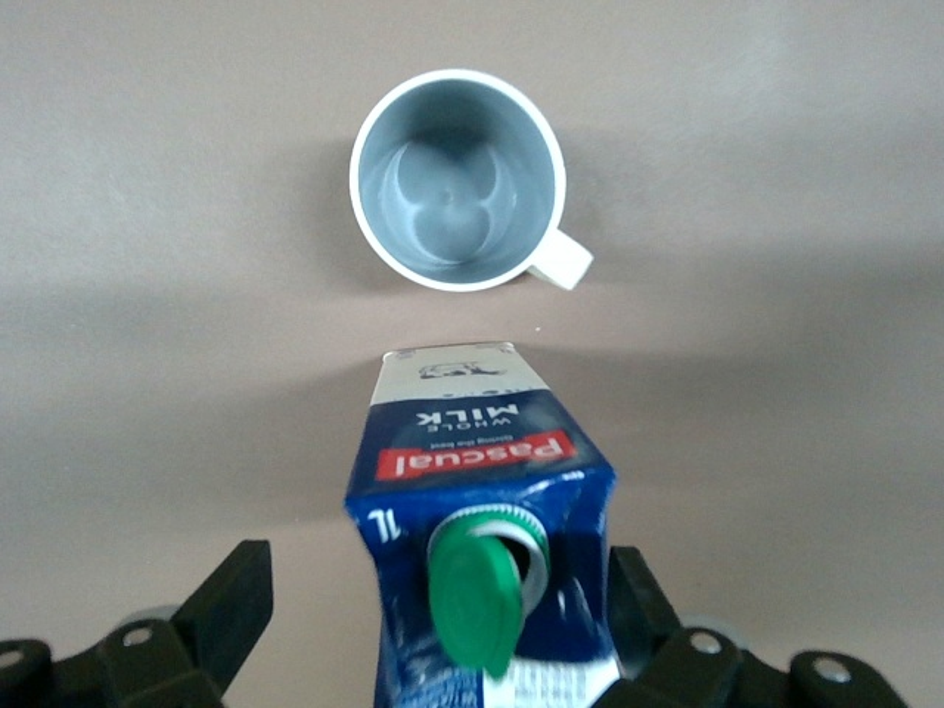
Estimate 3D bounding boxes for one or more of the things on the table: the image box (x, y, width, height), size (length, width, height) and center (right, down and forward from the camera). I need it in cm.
- white mug: [350, 69, 243, 223], [9.3, 8.1, 9.2], [-0.2, -7.5, 26.6] cm

